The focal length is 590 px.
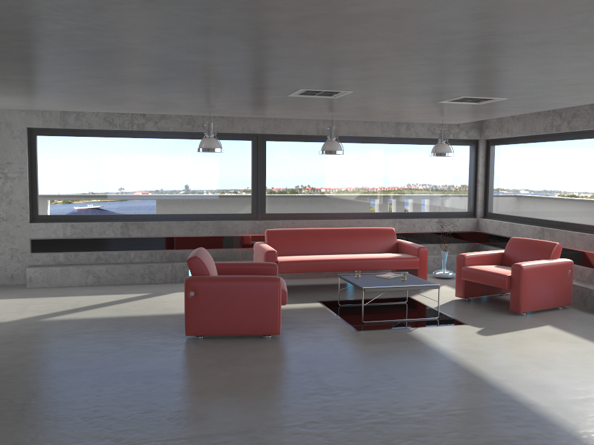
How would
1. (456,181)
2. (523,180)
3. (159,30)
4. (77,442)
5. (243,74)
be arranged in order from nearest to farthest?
(159,30) < (77,442) < (243,74) < (523,180) < (456,181)

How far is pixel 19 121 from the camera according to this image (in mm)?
9126

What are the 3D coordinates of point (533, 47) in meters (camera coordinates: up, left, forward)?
(1.15, -1.54, 3.85)

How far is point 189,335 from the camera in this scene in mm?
6347

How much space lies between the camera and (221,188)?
399 inches

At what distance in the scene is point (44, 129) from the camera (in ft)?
30.5

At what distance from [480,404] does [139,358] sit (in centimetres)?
315

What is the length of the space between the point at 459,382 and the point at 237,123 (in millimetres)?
6198

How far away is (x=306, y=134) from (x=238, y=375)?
5827mm

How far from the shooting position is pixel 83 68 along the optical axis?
191 inches

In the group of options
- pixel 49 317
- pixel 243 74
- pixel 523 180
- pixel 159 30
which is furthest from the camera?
pixel 523 180

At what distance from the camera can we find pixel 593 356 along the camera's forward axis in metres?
5.88

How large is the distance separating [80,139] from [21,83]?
153 inches

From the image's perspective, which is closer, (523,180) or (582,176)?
(582,176)

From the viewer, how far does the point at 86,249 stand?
953 cm

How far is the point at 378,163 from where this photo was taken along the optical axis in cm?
1079

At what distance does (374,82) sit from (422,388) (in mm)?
2740

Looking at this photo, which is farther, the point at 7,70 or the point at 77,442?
the point at 7,70

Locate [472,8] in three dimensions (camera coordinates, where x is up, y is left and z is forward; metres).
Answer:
(1.08, -0.88, 2.96)

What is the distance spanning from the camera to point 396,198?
10.9 meters

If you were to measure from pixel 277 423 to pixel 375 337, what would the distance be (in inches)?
97.7

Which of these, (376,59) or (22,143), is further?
(22,143)

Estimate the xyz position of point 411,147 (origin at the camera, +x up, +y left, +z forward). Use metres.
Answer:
(1.40, -2.12, 10.92)
